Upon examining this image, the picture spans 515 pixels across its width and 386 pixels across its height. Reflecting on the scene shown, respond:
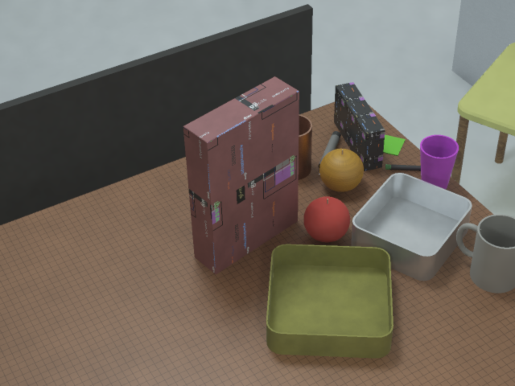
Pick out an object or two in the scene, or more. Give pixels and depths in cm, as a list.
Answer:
- pen (403, 167): 189.6 cm
- bin (412, 224): 178.5 cm

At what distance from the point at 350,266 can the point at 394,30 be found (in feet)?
7.810

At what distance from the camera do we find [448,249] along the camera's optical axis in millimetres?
1707

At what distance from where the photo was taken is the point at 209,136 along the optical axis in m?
1.524

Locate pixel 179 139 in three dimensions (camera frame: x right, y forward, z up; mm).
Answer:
(-170, 2176, 117)

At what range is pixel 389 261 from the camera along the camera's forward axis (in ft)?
5.414

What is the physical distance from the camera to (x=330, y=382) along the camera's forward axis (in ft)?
5.011

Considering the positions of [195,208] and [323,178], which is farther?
[323,178]

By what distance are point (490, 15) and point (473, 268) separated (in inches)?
75.77

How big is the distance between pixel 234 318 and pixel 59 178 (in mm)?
623

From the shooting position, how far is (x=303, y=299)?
1.653 metres

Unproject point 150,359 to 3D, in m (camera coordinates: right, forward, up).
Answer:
(-0.170, 1.569, -0.263)

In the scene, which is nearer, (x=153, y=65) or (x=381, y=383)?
(x=381, y=383)

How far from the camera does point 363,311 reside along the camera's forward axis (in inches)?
64.21

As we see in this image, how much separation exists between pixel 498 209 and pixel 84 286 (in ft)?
5.861

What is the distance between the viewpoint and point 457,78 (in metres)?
3.670

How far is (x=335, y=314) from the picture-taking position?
1.627 metres

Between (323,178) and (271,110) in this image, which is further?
(323,178)
